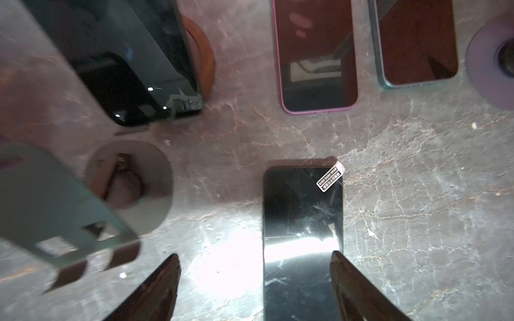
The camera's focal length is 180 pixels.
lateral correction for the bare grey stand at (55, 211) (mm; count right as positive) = -98
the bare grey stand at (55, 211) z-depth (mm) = 90
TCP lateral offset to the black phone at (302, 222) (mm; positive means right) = 44
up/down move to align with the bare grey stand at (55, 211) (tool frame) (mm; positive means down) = -26
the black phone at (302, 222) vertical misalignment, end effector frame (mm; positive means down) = 33
